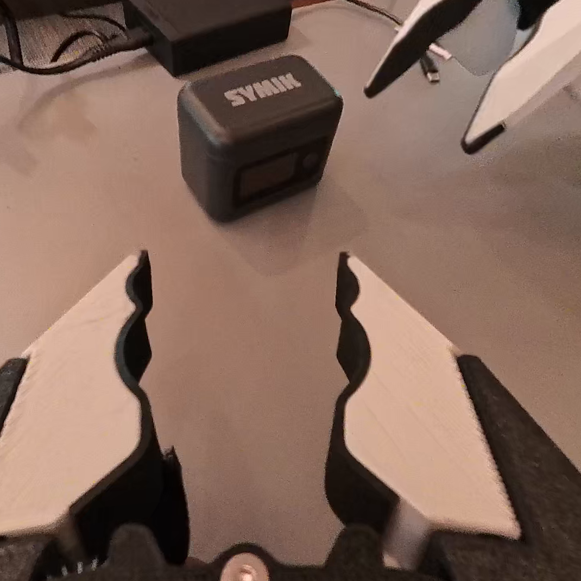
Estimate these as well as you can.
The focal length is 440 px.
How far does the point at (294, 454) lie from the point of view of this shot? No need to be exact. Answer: 18cm.
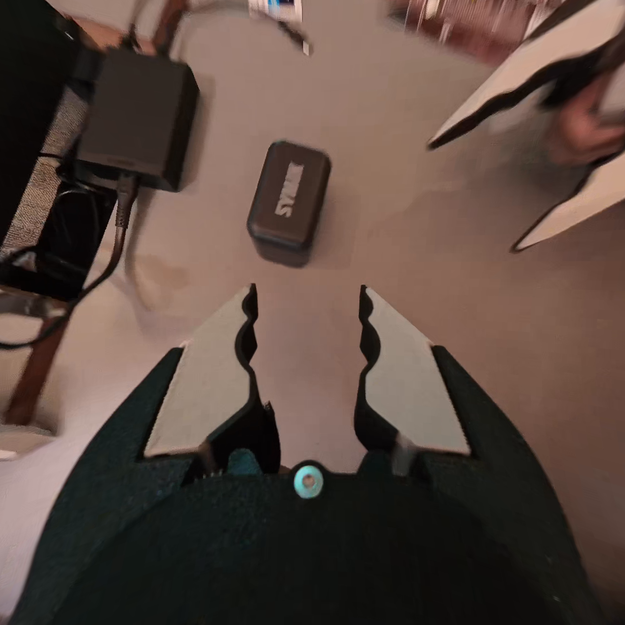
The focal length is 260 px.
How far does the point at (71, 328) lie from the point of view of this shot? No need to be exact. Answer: 22cm.
